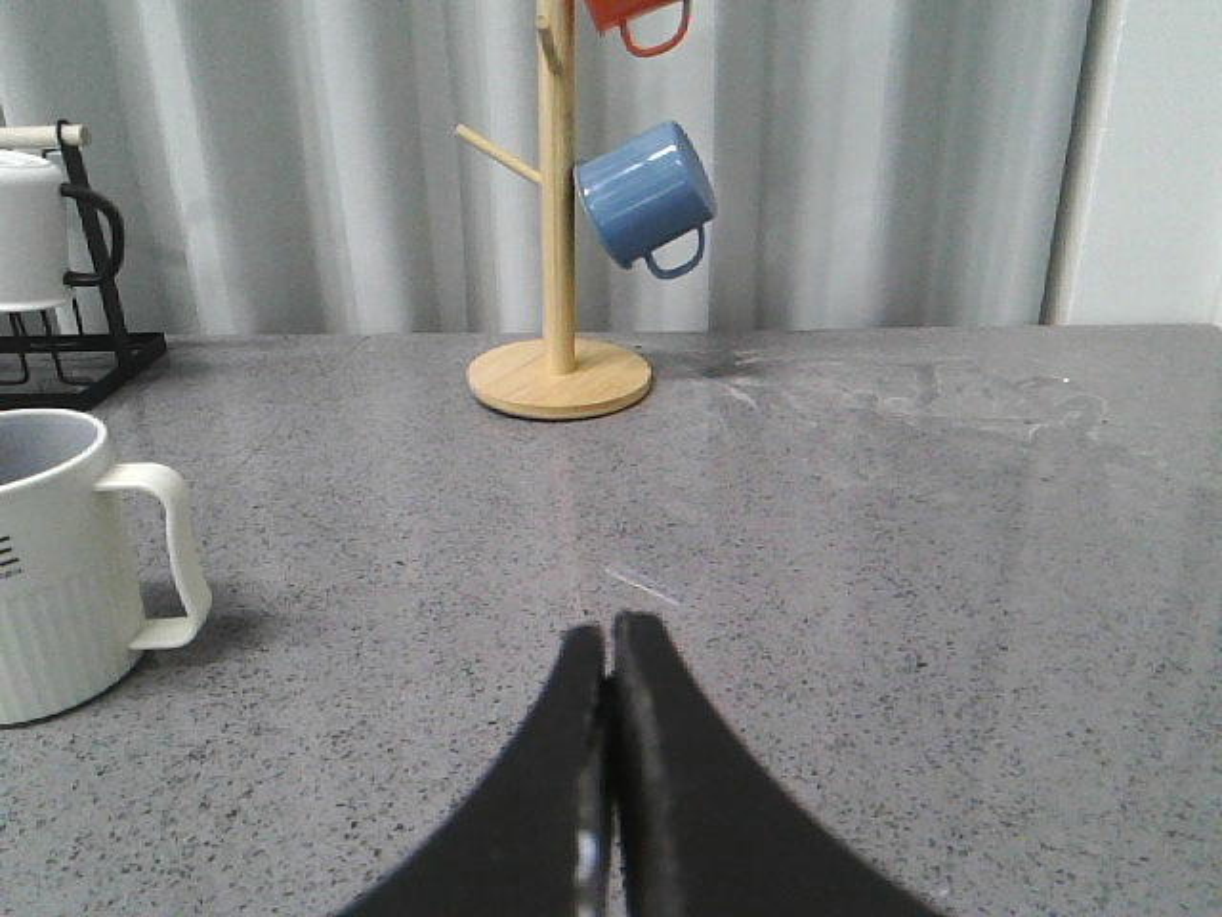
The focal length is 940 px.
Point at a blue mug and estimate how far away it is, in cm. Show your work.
Position in the image: (646, 191)
Opposite edges: (600, 236), (707, 181)
Span in pixels = √((707 − 600)² + (236 − 181)²) = 120 px
Physical span ≈ 7.2 cm
Depth = focal length × physical span / span in pixels = 940 × 7.2 / 120 = 56.4 cm
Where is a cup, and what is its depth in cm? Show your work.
Position in the image: (73, 625)
Opposite edges: (105, 428), (105, 688)
Span in pixels = 688 − 428 = 260 px
Physical span ≈ 9.9 cm
Depth = focal length × physical span / span in pixels = 940 × 9.9 / 260 = 35.8 cm
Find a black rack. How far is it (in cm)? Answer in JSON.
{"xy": [73, 367], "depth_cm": 69.6}
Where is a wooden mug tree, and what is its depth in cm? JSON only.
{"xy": [554, 377], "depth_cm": 63.4}
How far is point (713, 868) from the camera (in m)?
0.07
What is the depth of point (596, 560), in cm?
44.3
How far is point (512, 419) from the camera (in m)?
0.60
